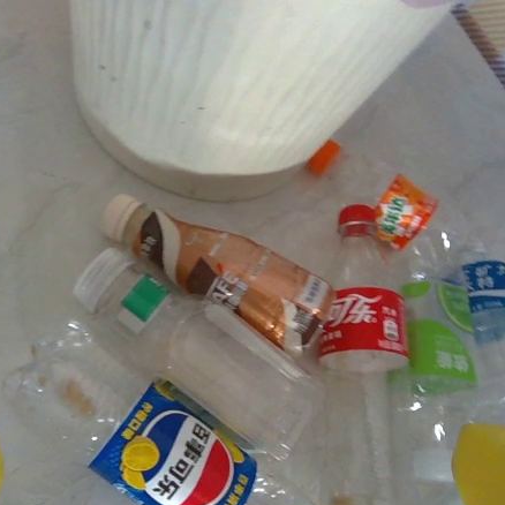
the brown-labelled bottle seen at (218, 270) L-R distance from jaws - 3 millimetres left
measured fingertip distance to the Pepsi bottle seen at (178, 461) - 151 millimetres
the brown-labelled bottle seen at (218, 270) approach-axis distance ahead of gripper - 196 millimetres
